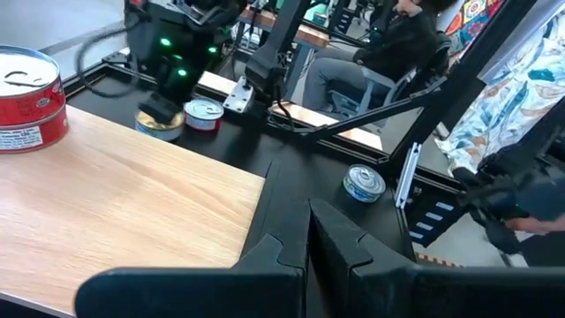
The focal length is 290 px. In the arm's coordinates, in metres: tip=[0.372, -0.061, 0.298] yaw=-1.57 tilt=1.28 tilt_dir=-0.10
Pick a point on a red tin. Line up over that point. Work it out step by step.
Red tin: at (28, 97)
Where the gripper would land: below the image
Gap right in the image ≈ -0.214 m
Gap up in the image ≈ 0.153 m
Image right, in the arm's axes = (cos(yaw), sin(yaw)) = (cos(-1.57), sin(-1.57)) = (0.001, -1.000)
Image up, in the arm's axes = (-sin(yaw), cos(yaw)) = (1.000, 0.001)
Move = gap right * image right + gap up * image up = -0.214 * (0.001, -1.000) + 0.153 * (1.000, 0.001) = (0.153, 0.214) m
New position = tip + move = (0.372, -0.061) + (0.153, 0.214) = (0.525, 0.153) m
Distance to move = sqrt(0.153^2 + 0.214^2) = 0.263 m
Already lined up (within 0.02 m)? 0.263 >= 0.02, so no
